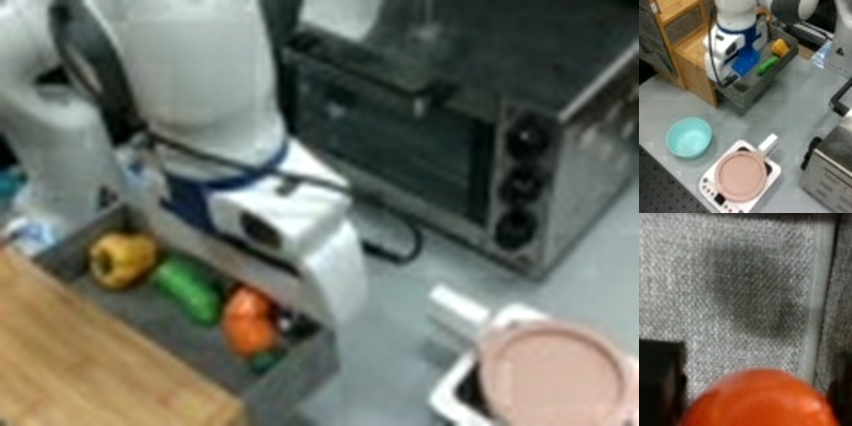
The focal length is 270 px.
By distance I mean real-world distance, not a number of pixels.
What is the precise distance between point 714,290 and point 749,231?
0.03m

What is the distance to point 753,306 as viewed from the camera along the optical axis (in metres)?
0.12

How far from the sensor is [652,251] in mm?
115

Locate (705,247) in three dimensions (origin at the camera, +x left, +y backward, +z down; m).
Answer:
(0.021, -0.115, -0.034)

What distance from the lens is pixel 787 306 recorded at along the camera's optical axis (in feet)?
0.41

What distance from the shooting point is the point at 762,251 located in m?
0.12

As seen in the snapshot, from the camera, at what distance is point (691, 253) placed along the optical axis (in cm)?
11.6

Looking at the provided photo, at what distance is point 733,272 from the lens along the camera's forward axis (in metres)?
0.12

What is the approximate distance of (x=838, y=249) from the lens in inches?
4.56

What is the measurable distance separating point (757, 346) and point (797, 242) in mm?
51

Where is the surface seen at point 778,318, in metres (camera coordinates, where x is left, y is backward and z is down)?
(-0.011, -0.125, -0.004)

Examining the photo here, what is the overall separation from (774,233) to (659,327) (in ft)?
0.22

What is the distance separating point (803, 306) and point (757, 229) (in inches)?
1.55

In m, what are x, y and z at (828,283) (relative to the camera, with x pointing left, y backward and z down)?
(-0.034, -0.123, -0.020)

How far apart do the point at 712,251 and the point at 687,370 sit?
58mm

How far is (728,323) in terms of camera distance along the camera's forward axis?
125 mm

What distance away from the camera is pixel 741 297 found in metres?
0.12
